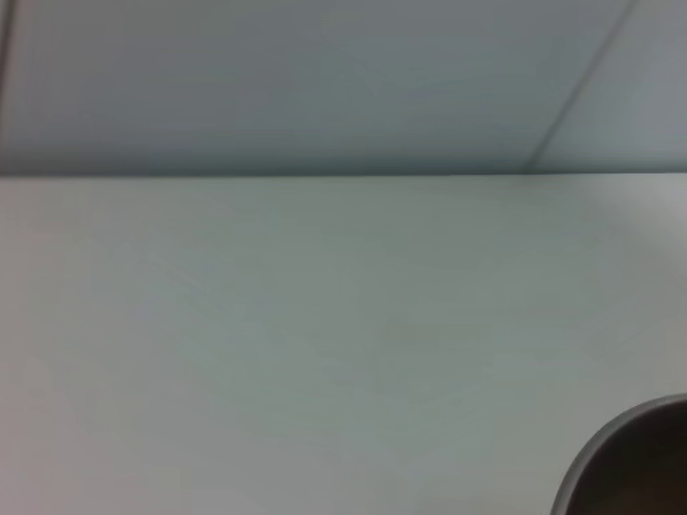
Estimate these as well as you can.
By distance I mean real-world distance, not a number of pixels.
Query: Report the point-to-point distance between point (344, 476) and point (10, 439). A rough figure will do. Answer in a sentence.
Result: Measured in 3D, the distance from point (344, 476) to point (10, 439) is 128 millimeters.
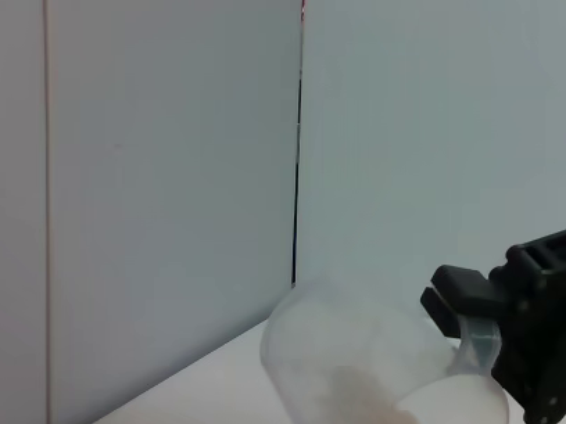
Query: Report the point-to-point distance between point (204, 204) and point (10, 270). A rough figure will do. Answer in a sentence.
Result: Measured in 3D, the distance from point (204, 204) to point (10, 270) is 240 millimeters.
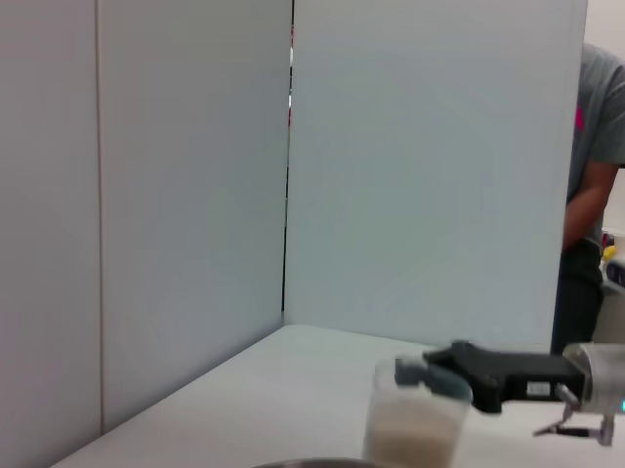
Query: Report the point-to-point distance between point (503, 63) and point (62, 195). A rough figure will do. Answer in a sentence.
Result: Measured in 3D, the distance from point (503, 63) to point (62, 195) is 570 millimeters.
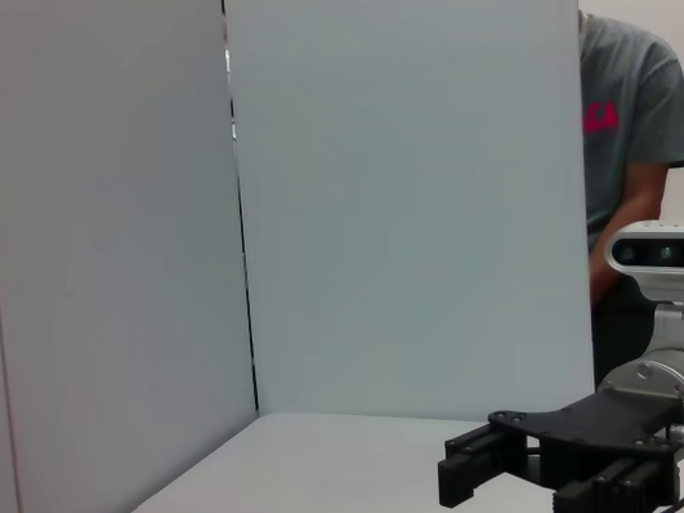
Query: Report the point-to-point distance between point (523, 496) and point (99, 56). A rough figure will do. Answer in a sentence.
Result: Measured in 3D, the distance from point (523, 496) to point (99, 56) is 542 millimeters.
